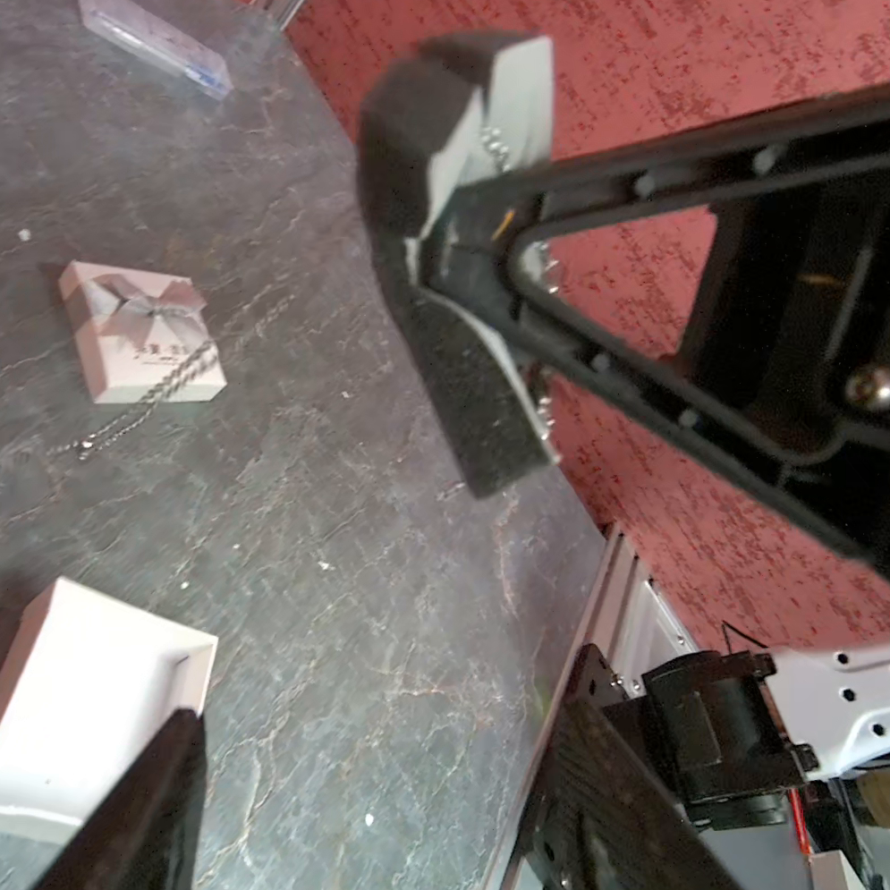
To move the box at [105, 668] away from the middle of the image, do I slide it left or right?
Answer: Left.
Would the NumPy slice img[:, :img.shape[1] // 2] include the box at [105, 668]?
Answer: Yes.
